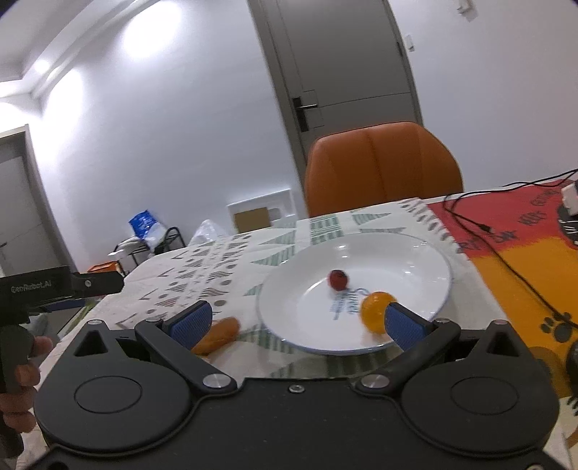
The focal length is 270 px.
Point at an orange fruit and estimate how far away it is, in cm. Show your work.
Pixel: (374, 304)
Edge pixels: (369, 330), (382, 291)
Apparent size = √((382 − 369)² + (330 − 291)²) = 41 px
Physical size ≈ 3.8 cm
Depth = focal length × physical size / apparent size = 270 × 3.8 / 41 = 25.0 cm
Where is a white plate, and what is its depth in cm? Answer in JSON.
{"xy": [300, 309], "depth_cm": 30.6}
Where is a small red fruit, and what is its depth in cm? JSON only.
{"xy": [338, 280], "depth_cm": 31.6}
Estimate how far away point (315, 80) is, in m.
1.499
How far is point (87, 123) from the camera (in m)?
1.667
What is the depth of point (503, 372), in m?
0.048
